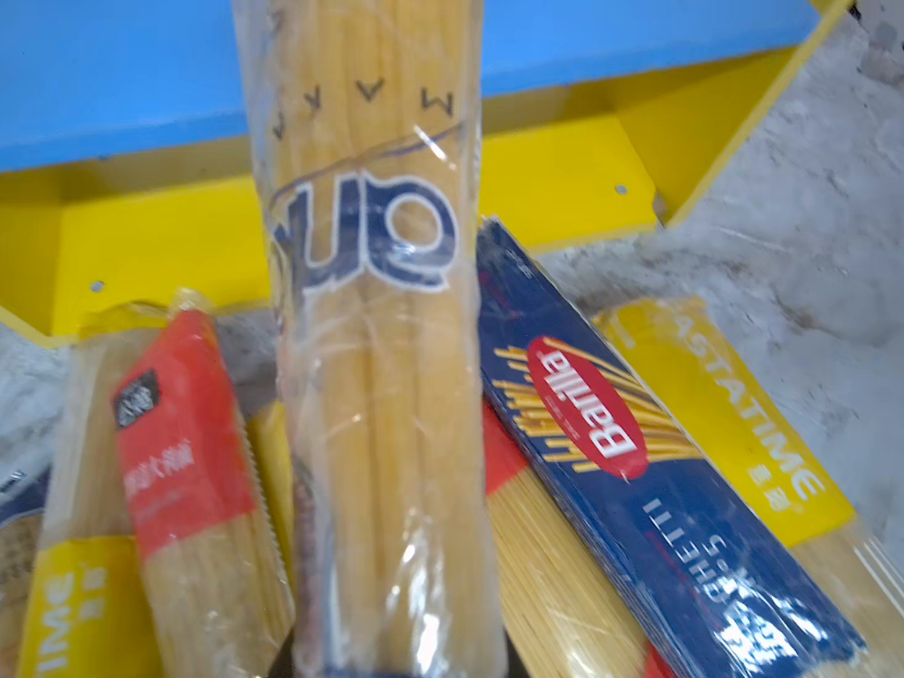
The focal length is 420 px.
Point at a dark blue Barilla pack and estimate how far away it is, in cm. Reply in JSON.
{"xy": [742, 625], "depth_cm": 17.6}
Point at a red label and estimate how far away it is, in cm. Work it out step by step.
Pixel: (585, 406)
Edge pixels: (562, 428), (612, 387)
Size in the image = sqrt((612 - 562)^2 + (428 - 387)^2) = 65 px
Actual size ≈ 3.2 cm
Depth = focal length * actual size / size in the image = 420 * 3.2 / 65 = 20.7 cm
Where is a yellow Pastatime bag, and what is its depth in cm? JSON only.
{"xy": [91, 673], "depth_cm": 19.0}
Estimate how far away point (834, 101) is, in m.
0.407
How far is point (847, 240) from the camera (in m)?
0.347
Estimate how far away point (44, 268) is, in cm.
30.5
